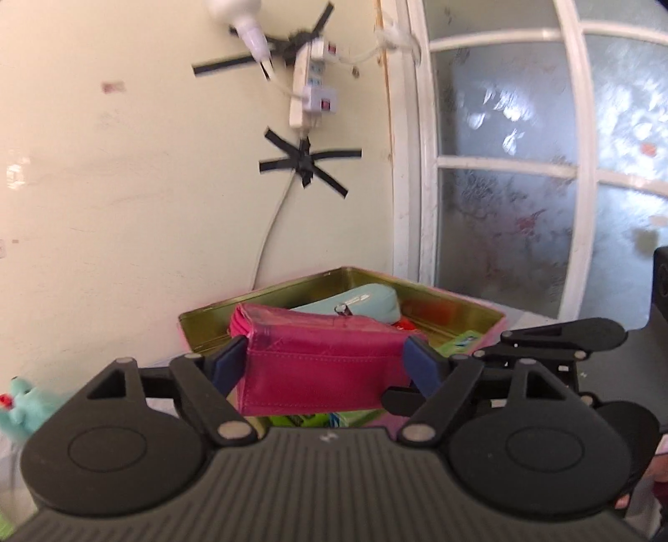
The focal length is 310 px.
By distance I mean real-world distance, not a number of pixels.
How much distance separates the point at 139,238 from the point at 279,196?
219mm

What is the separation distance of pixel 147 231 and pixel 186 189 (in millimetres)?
75

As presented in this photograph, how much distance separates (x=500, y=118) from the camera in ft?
1.537

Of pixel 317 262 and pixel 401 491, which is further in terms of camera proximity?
pixel 317 262

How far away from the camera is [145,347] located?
0.366 metres

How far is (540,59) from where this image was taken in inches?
14.23

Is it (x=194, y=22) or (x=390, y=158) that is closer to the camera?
(x=194, y=22)

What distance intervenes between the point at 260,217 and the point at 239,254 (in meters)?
0.064

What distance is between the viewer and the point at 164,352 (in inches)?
15.14

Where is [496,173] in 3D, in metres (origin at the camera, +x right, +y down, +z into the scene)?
(0.325, -0.182, 0.512)

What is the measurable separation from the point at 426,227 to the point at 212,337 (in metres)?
0.491

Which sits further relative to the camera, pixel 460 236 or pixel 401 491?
pixel 460 236

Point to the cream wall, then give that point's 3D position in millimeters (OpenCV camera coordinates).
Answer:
[125,188], at (-245, -98, 315)

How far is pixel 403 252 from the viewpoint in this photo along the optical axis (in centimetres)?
67.6

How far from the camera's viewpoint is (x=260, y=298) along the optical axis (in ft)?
1.434

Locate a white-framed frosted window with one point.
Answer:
(543, 188)

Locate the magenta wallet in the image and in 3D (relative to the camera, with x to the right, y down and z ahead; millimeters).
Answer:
(317, 367), at (-3, 41, 124)

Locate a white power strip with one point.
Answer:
[309, 88]

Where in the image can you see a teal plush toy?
(21, 411)

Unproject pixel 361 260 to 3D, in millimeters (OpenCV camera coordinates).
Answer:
(70, -17, 626)

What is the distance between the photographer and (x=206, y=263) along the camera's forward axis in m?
0.412

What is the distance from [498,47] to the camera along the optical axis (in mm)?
413
